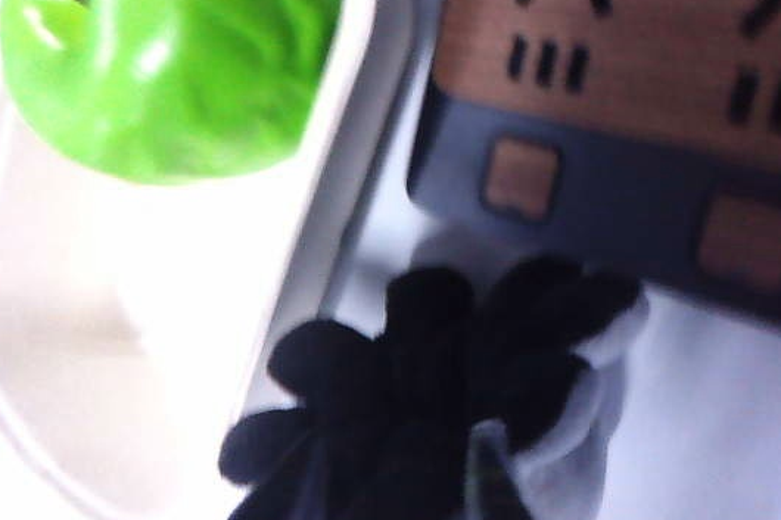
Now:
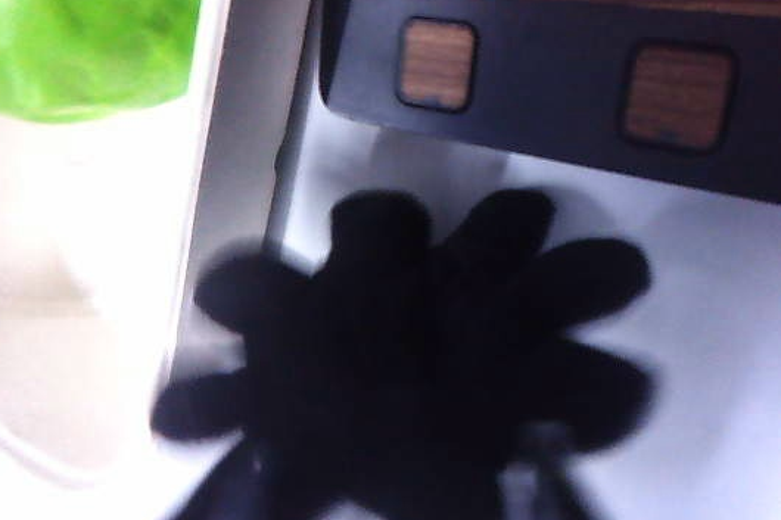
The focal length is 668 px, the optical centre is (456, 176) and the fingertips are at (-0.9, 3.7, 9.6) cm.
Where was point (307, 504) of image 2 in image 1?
out of view
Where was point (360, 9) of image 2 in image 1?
[454, 120]
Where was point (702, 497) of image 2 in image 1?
out of view
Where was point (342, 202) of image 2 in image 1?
[400, 278]
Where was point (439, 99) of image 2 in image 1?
[520, 210]
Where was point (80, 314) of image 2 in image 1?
[129, 354]
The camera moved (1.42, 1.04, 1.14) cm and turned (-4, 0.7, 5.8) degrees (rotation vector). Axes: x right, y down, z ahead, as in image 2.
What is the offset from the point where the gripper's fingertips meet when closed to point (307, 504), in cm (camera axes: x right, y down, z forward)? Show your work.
Same point in image 1: out of view, so can't triangulate
Depth ≈ 11.0 cm
Right of the camera = (x - centre x) × depth / focal length = (307 - 456) × 11.0 / 668 = -2.5 cm
Down from the camera = (y - centre y) × depth / focal length = (504 - 176) × 11.0 / 668 = 5.4 cm
Offset = (right, down, depth) - fingertips = (-2.5, 5.4, 11.0) - (-0.9, 3.7, 9.6) = (-1.6, 1.7, 1.4) cm
Would closing now pinch that exact spot? no
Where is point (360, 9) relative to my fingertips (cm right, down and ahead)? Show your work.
Same point in image 1: (454, 120)
Lens distortion: small
Corrected for the turn = (454, 120) rotated by (4, -0.7, -5.8) degrees = (438, 74)
Parallax in x = 438 - 360 = 78 px
Pixels from centre = 438 - 456 = -18 px
Depth = (focal length × move right - pixels from centre × move ahead) / parallax = (668 × 1.42 - (-18) × 1.14) / 78 = (948.56 - (-20.52)) / 78 = 969.08 / 78 = 12.4 cm
Right of the camera = (x - centre x) × depth / focal length = (360 - 456) × 12.4 / 668 = -1.8 cm
Down from the camera = (y - centre y) × depth / focal length = (9 - 176) × 12.4 / 668 = -3.1 cm
Offset = (right, down, depth) - fingertips = (-1.8, -3.1, 12.4) - (-0.9, 3.7, 9.6) = (-0.9, -6.8, 2.8) cm
Would closing now pinch that exact spot? no
